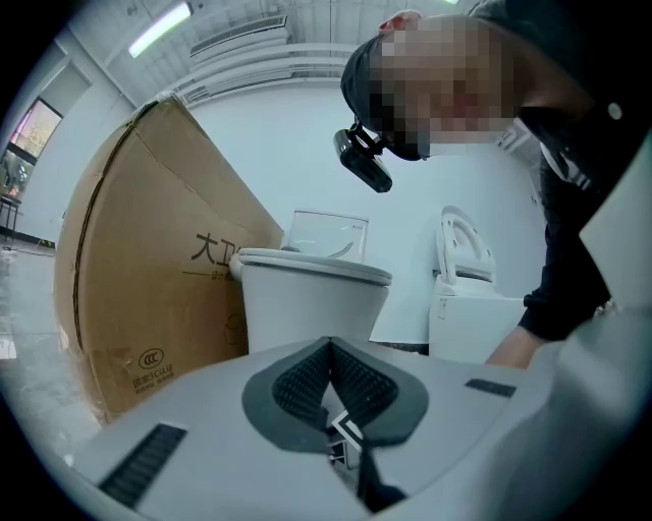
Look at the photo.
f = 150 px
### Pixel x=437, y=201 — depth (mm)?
924

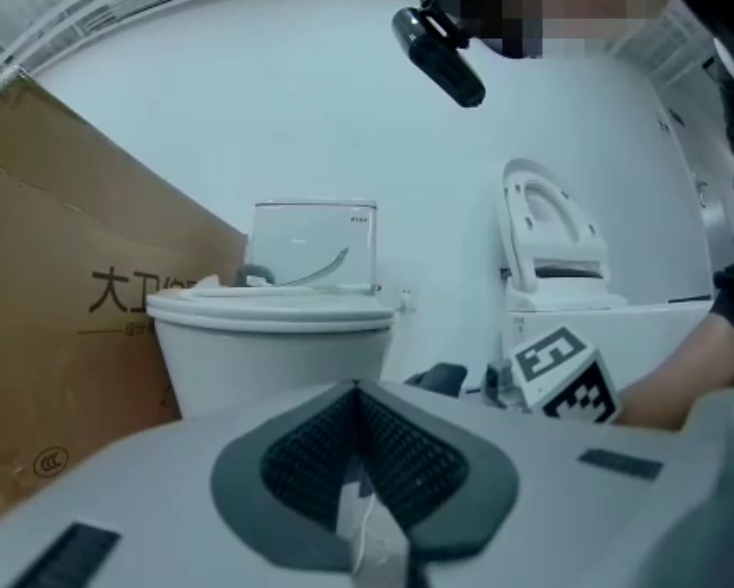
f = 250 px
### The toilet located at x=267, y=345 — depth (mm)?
216

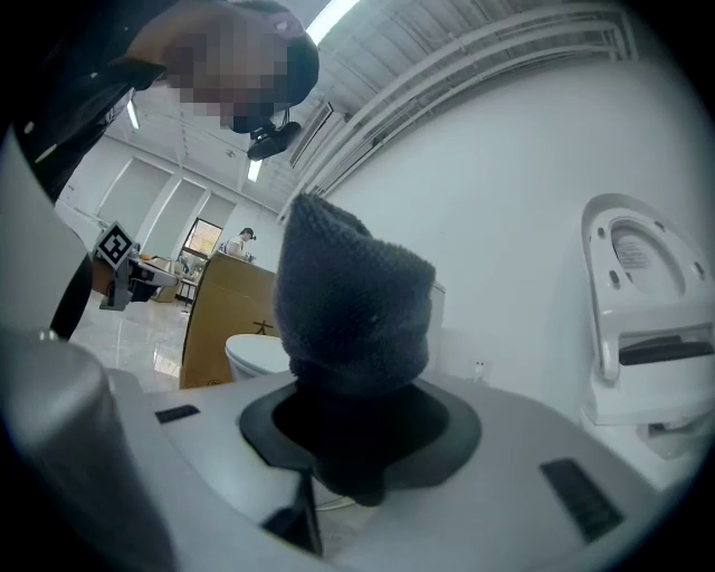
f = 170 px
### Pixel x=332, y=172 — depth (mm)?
2258

